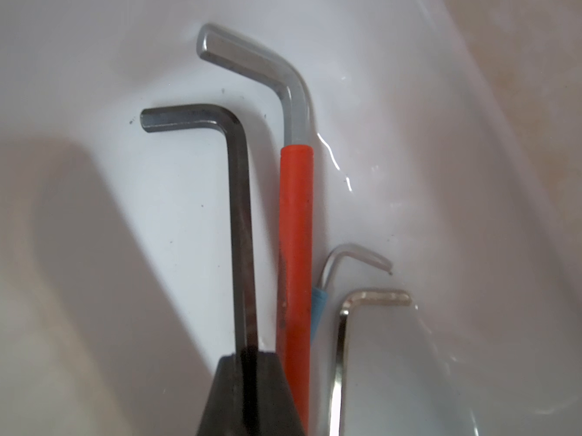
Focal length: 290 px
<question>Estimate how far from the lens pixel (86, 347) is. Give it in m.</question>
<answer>It's roughly 0.114 meters from the lens.</answer>
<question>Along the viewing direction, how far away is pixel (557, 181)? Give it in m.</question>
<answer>The depth is 0.178 meters.</answer>
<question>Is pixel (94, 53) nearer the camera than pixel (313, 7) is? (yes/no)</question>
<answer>Yes.</answer>
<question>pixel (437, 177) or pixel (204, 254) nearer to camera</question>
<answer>Pixel (204, 254), I think.</answer>
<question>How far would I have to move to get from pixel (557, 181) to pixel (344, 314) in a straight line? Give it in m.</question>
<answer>0.132 meters</answer>
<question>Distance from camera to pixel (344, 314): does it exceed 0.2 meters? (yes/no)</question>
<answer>No.</answer>
